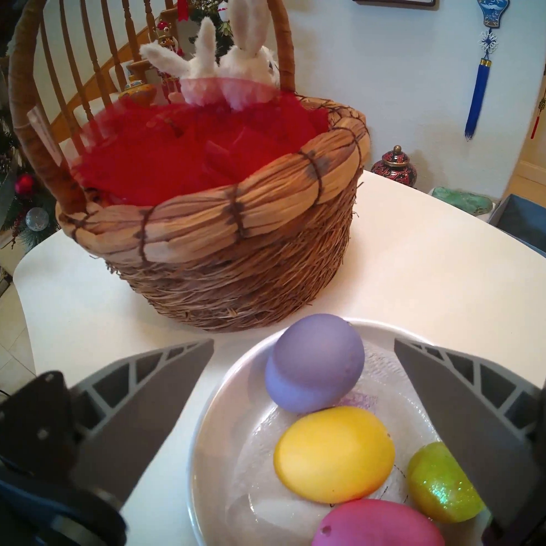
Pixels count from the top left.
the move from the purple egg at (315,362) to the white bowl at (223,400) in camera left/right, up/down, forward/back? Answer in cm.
Left by 4.3 cm; down by 2.2 cm; forward by 1.1 cm

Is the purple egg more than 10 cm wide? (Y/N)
N

